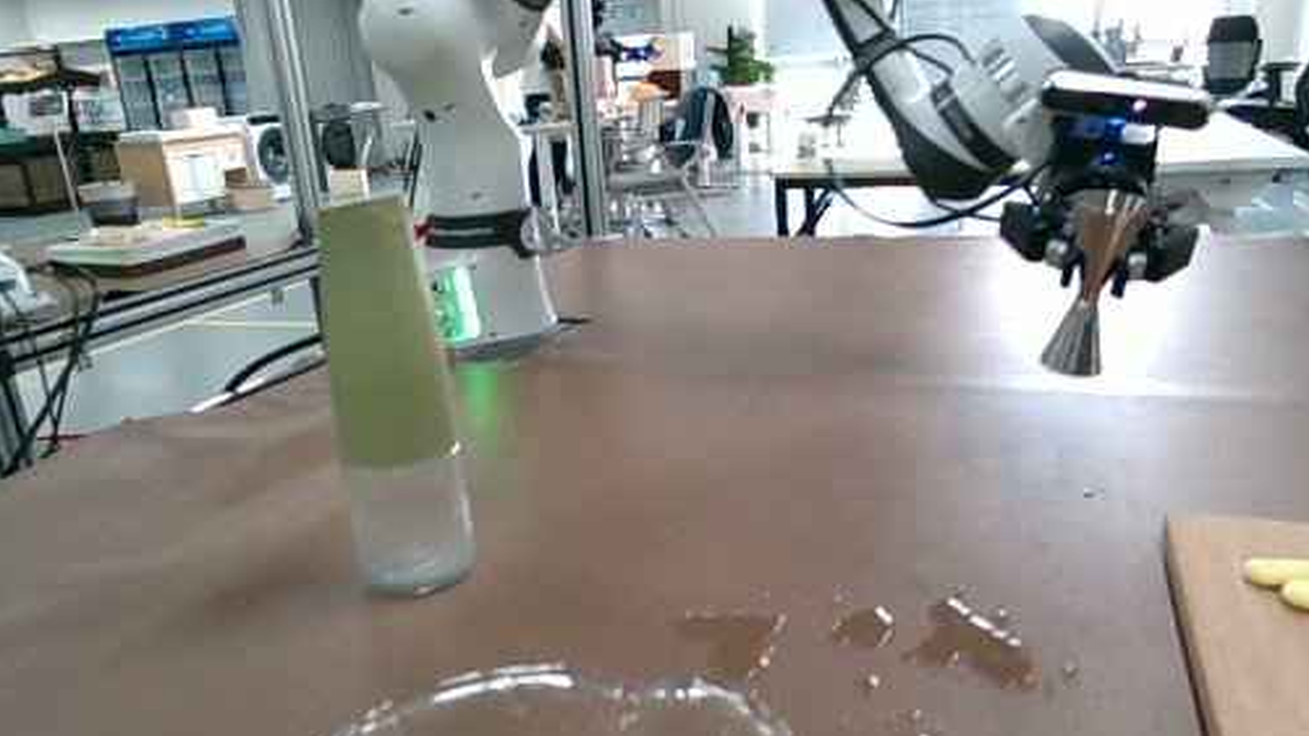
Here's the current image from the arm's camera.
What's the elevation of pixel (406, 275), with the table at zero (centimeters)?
~19.0 cm
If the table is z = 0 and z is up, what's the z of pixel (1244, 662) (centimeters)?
~1.7 cm
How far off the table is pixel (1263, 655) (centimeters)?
~1.8 cm
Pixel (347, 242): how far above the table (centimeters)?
~21.2 cm
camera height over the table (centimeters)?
~29.5 cm
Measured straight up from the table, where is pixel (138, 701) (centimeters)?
~0.0 cm
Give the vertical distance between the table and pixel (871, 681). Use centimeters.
~0.0 cm
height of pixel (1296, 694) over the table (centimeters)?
~1.8 cm
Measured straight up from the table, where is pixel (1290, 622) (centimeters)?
~1.8 cm
